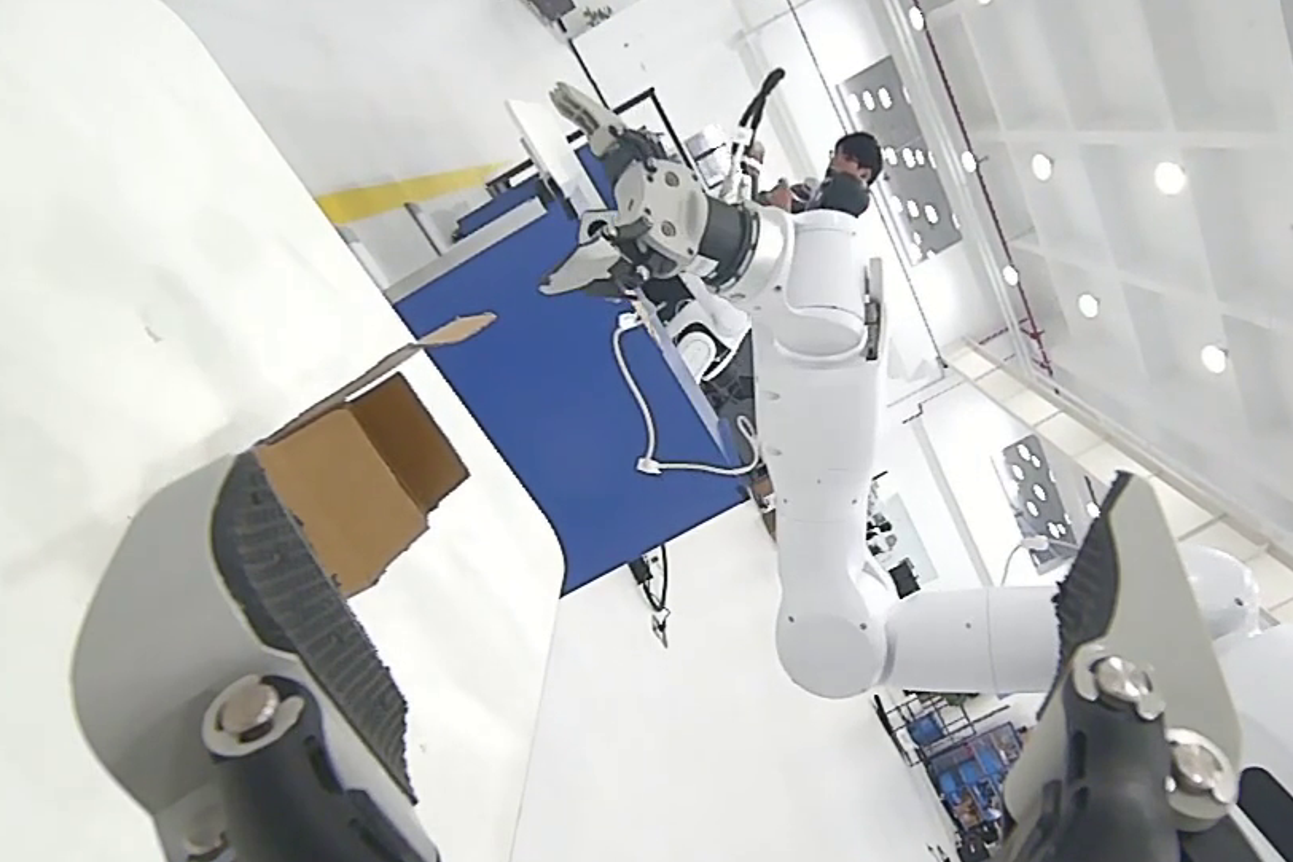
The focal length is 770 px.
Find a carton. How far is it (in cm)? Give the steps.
Position in the image: (362, 489)
Opposite edges: (322, 405), (411, 545)
Size in the image = √((411 − 322)² + (545 − 405)²) = 166 px
Actual size ≈ 7.5 cm
Distance = focal length × actual size / size in the image = 770 × 7.5 / 166 = 34.8 cm
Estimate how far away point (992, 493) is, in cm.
633.5
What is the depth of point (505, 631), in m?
0.611
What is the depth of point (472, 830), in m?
0.457
